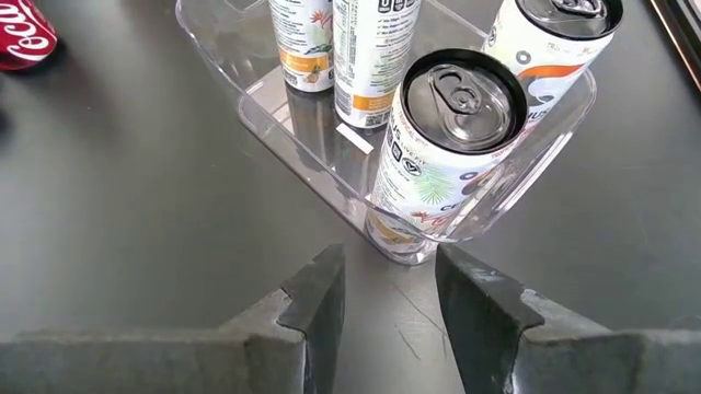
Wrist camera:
Suppose a caption reads 'the red Coca-Cola can at (27, 33) appears on the right side of the dark-topped can at (458, 105)'. Is the caption correct? Answer: no
If the red Coca-Cola can at (27, 33) were turned to face away from the dark-topped can at (458, 105), which way would it face in the image, left or right? Answer: left
